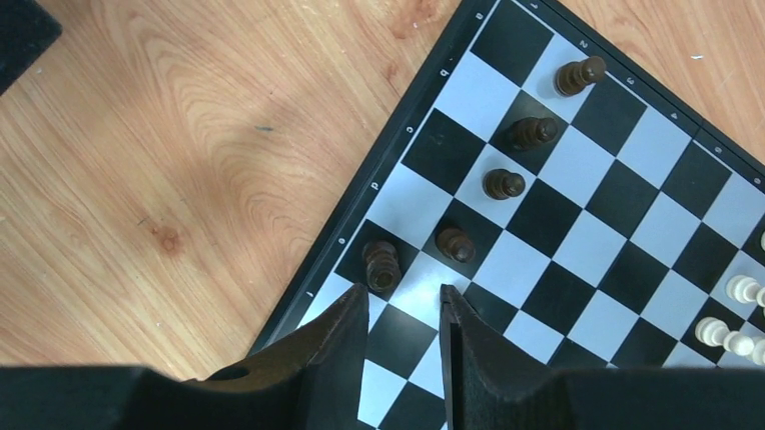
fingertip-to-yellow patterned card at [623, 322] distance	Yellow patterned card not found
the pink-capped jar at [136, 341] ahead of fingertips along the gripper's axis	Not in view
